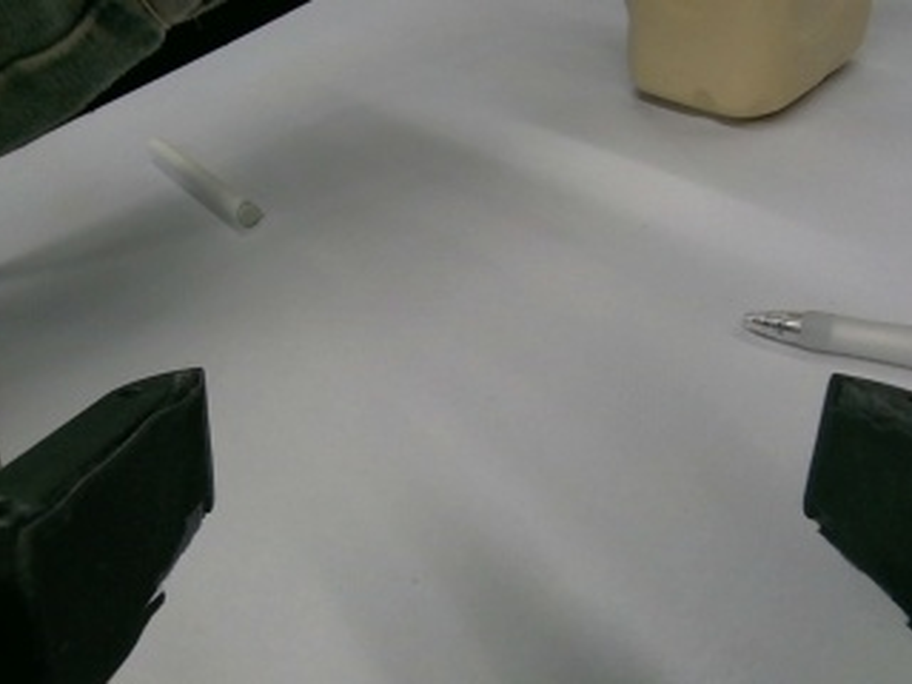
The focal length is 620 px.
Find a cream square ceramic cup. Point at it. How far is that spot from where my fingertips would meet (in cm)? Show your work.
Where the fingertips would meet: at (492, 389), depth ~ 11.2 cm
Cream square ceramic cup: at (728, 55), depth ~ 24.1 cm
Ahead = object depth - fingertip depth = 24.1 - 11.2 = 12.9 cm
Right of the fingertips ~ 10.3 cm
Down from the fingertips ~ -12.1 cm
Straight-line distance = sqrt(ahead**2 + right**2 + down**2) = sqrt(12.9**2 + 10.3**2 + (-12.1)**2) = 20.5 cm
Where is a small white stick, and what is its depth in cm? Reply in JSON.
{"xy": [180, 169], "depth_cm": 36.9}
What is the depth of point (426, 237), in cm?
26.6
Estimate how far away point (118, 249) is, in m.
0.335
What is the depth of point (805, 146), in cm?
23.8
